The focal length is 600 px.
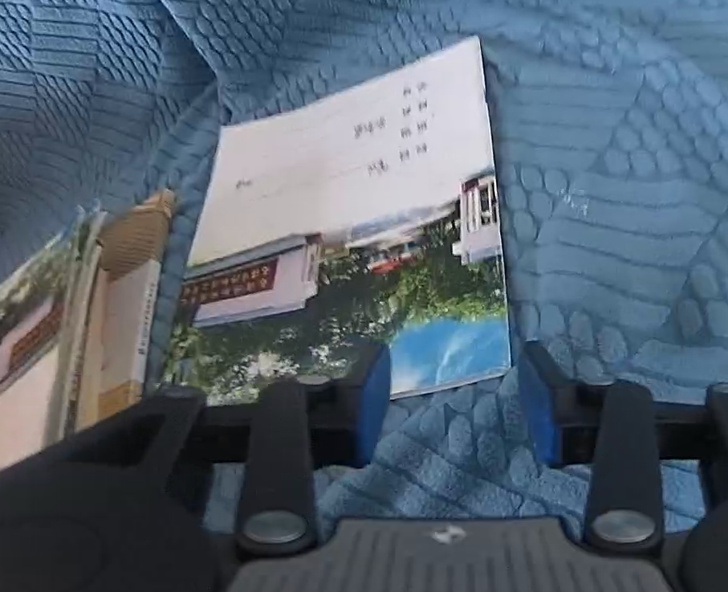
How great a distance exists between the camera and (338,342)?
224mm

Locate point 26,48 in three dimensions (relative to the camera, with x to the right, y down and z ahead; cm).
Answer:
(-28.5, -18.8, 40.4)

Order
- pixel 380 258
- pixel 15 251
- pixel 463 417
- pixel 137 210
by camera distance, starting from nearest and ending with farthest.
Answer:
pixel 463 417 < pixel 380 258 < pixel 137 210 < pixel 15 251

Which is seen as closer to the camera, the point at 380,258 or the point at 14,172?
the point at 380,258

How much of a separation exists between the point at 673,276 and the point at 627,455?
0.386 feet

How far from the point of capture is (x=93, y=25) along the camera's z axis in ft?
1.28

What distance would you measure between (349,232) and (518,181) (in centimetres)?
7.5

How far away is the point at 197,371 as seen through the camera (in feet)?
0.84

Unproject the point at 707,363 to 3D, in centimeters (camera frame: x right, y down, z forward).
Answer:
(9.6, 2.2, 14.9)

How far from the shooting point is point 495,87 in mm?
258

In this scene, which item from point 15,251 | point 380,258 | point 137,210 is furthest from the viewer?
point 15,251

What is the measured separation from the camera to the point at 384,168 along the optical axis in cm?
26.5

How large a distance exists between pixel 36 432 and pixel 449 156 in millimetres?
214

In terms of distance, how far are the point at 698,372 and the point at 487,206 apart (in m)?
0.10

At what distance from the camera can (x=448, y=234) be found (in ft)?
0.73

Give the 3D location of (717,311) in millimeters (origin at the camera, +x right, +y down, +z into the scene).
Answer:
(103, 7, 155)

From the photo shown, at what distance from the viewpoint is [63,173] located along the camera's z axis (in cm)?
49.6

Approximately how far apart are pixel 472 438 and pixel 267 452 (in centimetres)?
10.9

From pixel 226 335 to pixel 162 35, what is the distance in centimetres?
25.9

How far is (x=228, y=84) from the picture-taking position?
38.1cm

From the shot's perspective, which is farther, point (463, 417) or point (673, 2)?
point (673, 2)

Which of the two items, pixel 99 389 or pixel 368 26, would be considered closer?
pixel 99 389

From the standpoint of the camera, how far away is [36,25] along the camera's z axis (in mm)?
387
